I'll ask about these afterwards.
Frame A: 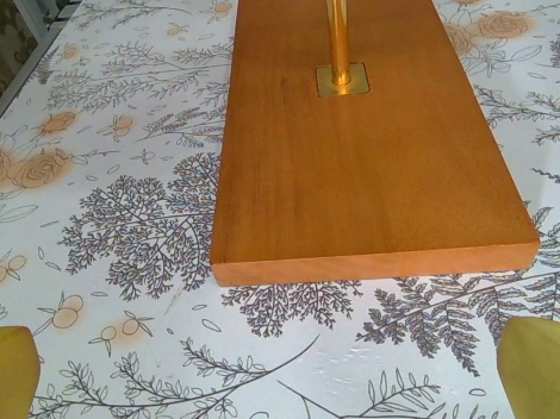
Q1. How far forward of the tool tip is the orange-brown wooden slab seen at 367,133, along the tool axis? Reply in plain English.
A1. The orange-brown wooden slab seen at 367,133: 12.9 cm.

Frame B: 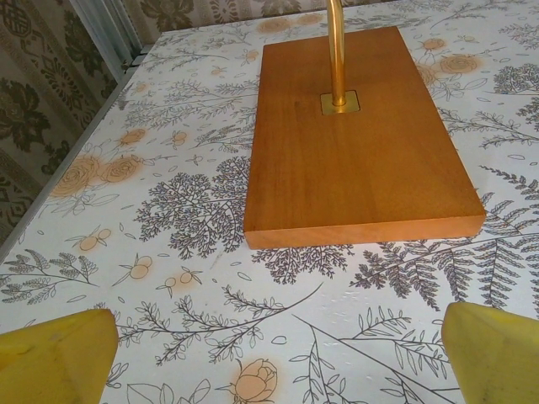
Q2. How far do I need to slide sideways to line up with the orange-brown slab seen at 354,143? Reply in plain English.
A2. It's 4.8 cm right.

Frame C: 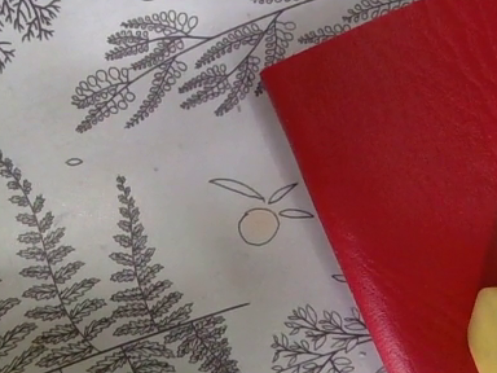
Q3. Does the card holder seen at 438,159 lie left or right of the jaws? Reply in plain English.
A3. Right.

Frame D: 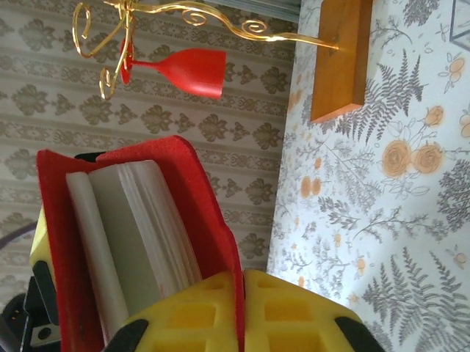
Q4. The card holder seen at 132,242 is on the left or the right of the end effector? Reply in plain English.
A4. Left, I think.

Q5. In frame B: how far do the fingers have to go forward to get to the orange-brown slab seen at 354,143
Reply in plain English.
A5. Looks like 12.8 cm.

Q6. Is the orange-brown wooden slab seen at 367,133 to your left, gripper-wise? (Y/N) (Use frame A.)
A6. N.

